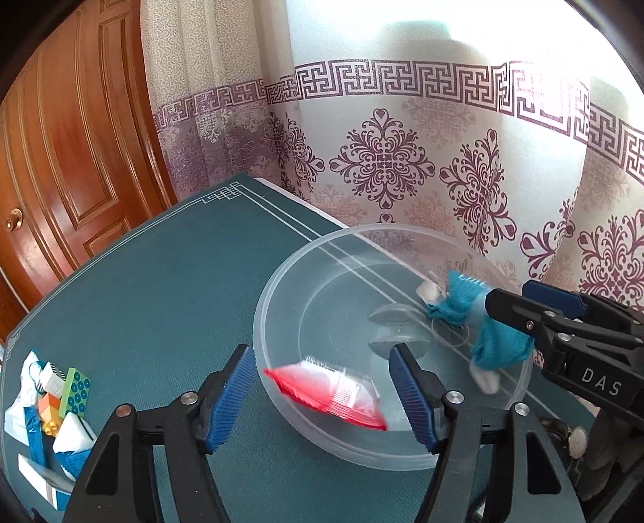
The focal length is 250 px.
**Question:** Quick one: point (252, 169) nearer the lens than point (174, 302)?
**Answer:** No

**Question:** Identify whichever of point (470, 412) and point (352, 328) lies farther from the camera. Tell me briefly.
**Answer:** Of the two, point (470, 412) and point (352, 328), the farther is point (352, 328).

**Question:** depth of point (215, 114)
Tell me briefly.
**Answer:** Point (215, 114) lies at roughly 361mm from the camera.

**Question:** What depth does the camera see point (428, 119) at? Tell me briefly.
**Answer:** From the viewpoint of this photo, point (428, 119) is 230mm away.

